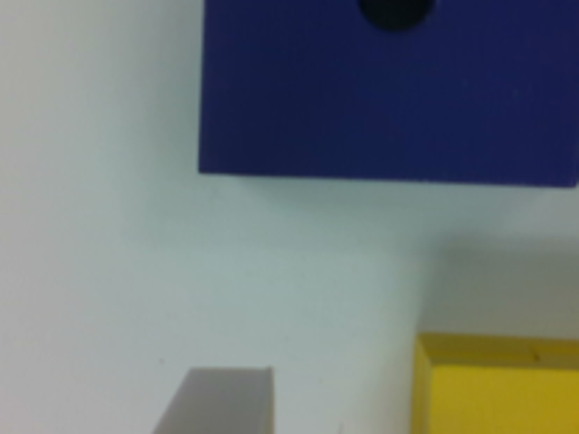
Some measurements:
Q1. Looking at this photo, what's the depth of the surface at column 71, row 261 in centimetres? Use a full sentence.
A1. The depth of the surface at column 71, row 261 is 20.9 cm.

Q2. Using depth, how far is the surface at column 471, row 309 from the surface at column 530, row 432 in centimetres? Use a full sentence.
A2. The segment joining the surface at column 471, row 309 and the surface at column 530, row 432 has a length of 3.6 cm.

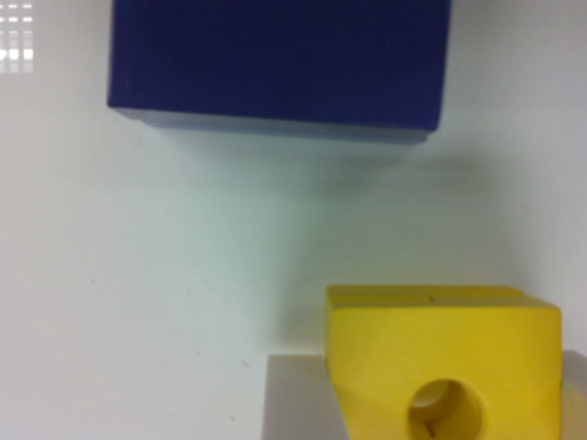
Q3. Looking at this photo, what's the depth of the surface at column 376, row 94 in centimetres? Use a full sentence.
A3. The depth of the surface at column 376, row 94 is 13.5 cm.

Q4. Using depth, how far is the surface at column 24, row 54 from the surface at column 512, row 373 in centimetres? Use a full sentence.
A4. The segment joining the surface at column 24, row 54 and the surface at column 512, row 373 has a length of 15.4 cm.

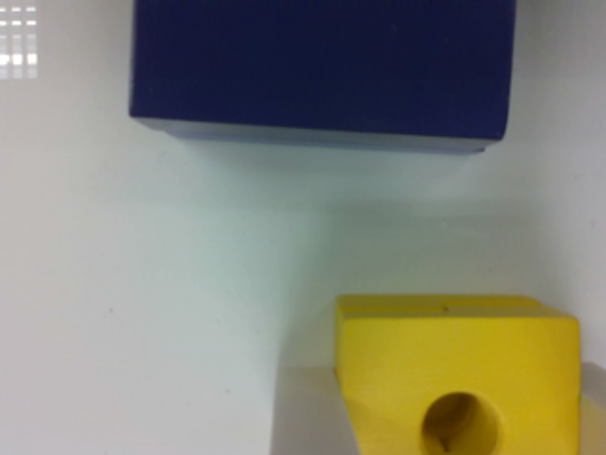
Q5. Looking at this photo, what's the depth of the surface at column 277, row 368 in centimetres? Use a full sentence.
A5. The depth of the surface at column 277, row 368 is 15.3 cm.

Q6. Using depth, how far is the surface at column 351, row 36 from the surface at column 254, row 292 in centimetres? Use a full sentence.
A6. The segment joining the surface at column 351, row 36 and the surface at column 254, row 292 has a length of 6.8 cm.

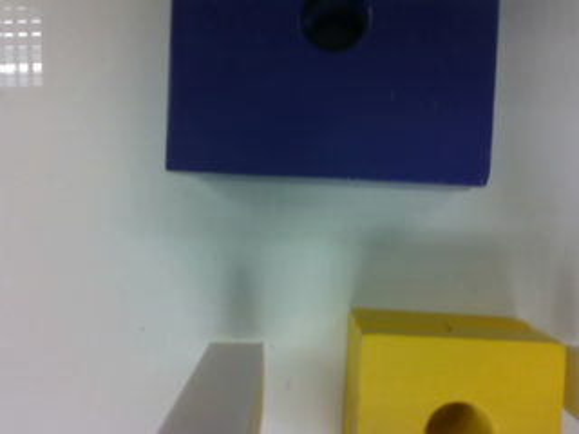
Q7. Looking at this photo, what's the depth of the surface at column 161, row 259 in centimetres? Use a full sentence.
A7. The depth of the surface at column 161, row 259 is 16.5 cm.

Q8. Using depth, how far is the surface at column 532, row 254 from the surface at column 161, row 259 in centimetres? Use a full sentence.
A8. The segment joining the surface at column 532, row 254 and the surface at column 161, row 259 has a length of 11.0 cm.

